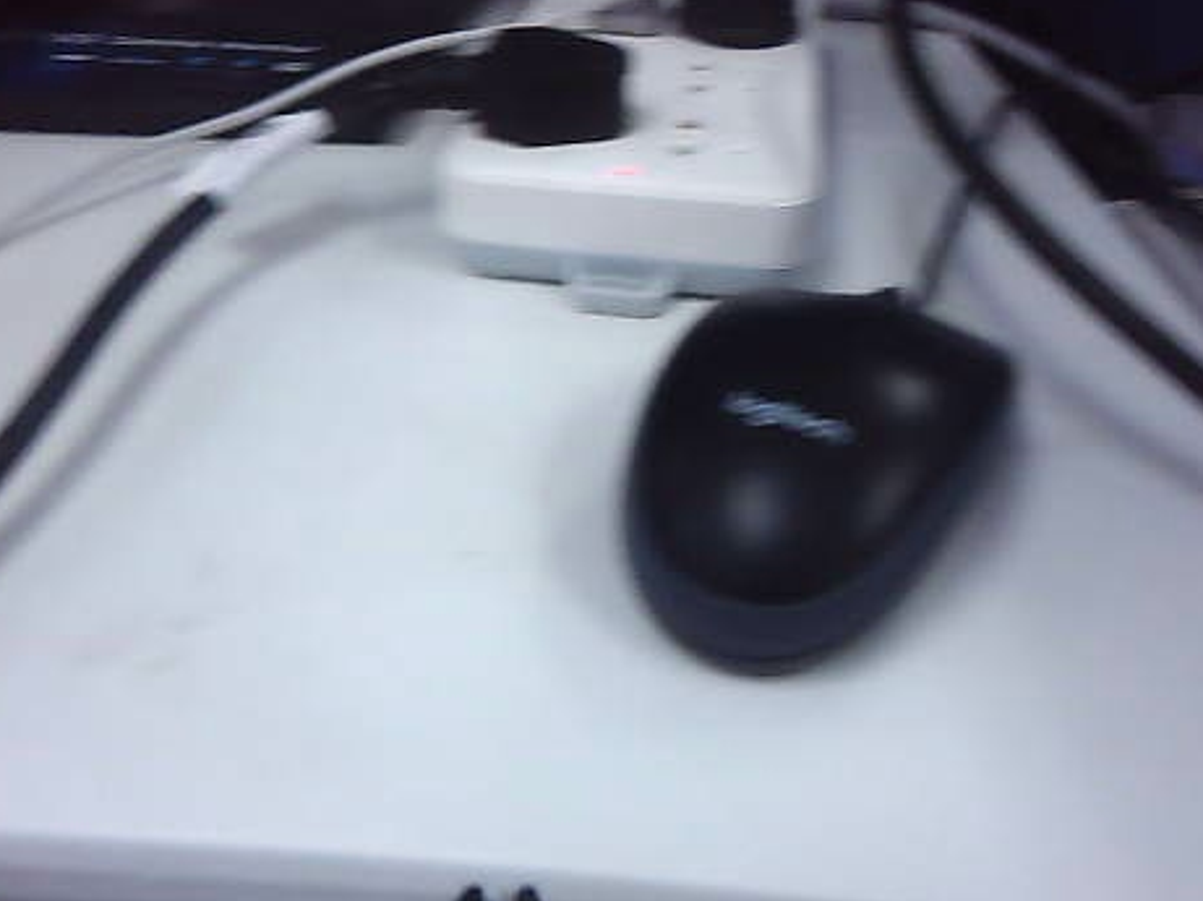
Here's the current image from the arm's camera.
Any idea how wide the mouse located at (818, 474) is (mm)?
59 mm
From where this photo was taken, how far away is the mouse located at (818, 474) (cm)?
19.8 cm
